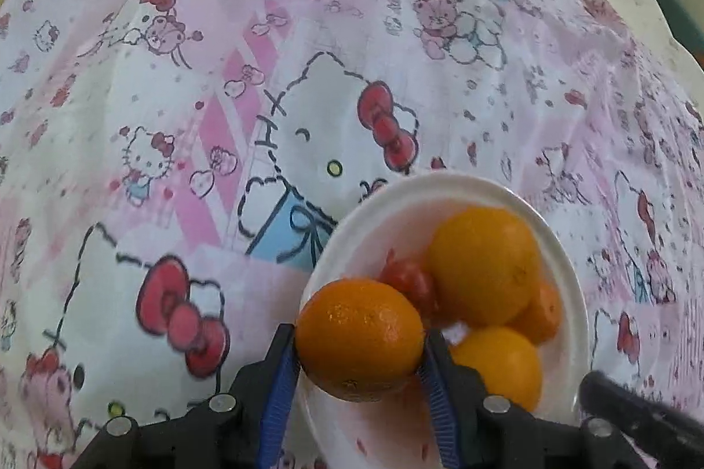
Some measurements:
Question: Starting from the centre of the picture, which direction leads toward the patterned cloth at x=160, y=124, right or left?
Answer: left

Question: What sign is the patterned cloth at x=160, y=124's horizontal offset from centre if rightward counts as positive, positive or negative?
Answer: negative

